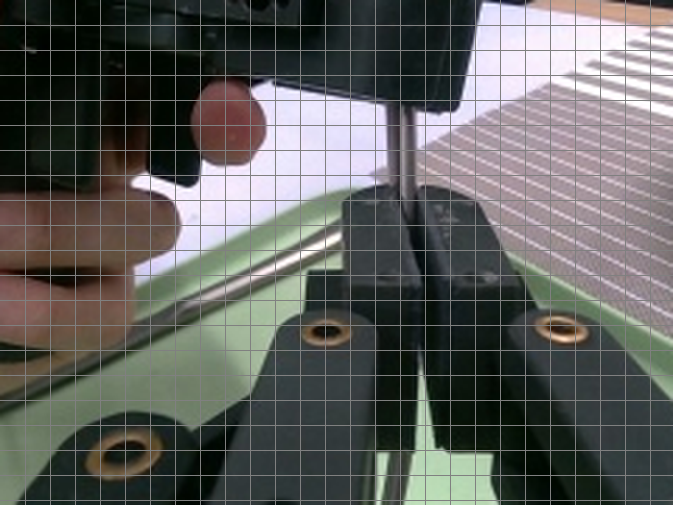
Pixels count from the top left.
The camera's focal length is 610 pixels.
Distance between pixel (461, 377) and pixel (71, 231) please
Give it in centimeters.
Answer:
About 11.2 cm
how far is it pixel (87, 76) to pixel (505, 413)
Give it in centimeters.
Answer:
About 10.8 cm
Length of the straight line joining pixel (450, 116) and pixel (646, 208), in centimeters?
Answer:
About 14.9 cm
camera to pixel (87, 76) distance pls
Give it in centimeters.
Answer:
About 13.0 cm
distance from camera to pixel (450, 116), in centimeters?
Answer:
About 38.6 cm
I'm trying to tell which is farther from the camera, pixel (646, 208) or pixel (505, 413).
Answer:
Pixel (646, 208)
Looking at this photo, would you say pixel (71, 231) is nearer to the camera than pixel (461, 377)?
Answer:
No
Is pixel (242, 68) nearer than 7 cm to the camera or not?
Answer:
No
